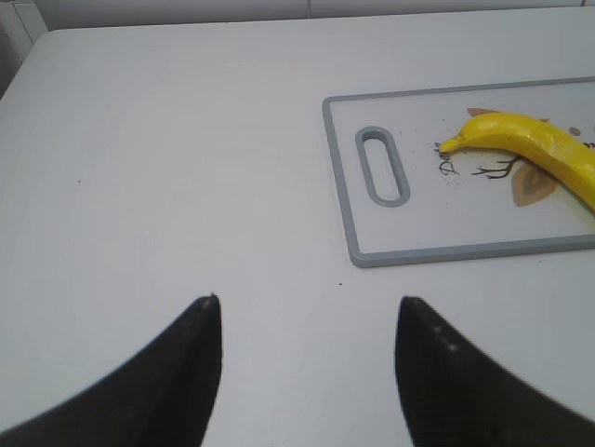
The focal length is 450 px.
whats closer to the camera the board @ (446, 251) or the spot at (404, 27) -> The board @ (446, 251)
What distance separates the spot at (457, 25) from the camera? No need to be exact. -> About 63 centimeters
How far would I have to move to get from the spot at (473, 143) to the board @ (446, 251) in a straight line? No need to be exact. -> About 13 centimeters
